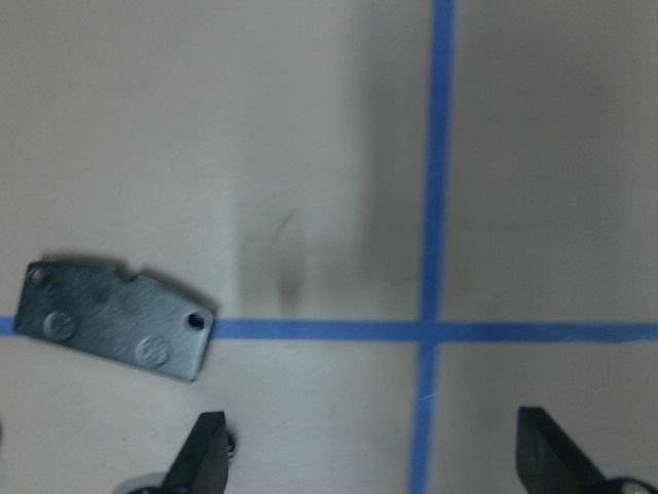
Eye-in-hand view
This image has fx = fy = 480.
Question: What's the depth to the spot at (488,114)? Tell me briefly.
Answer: 217 mm, roughly.

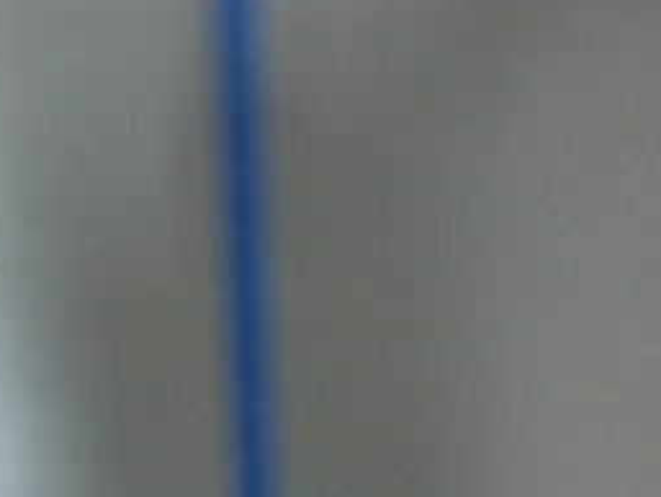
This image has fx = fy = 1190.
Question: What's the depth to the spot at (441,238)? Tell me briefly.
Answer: 271 mm, roughly.

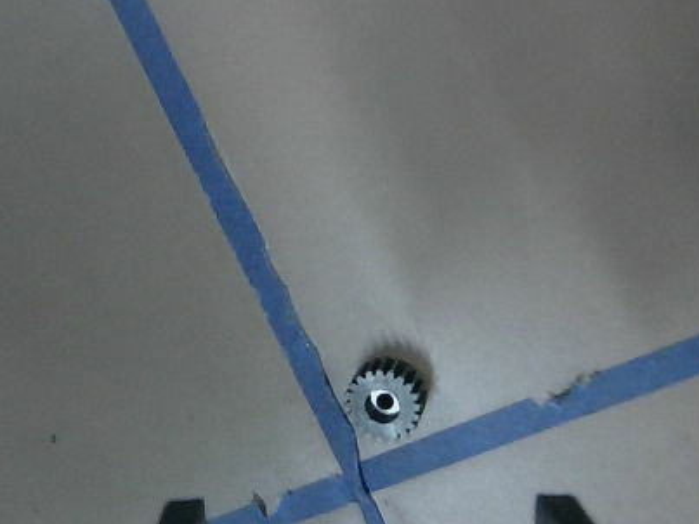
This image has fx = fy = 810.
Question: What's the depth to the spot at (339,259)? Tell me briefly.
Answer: 230 mm, roughly.

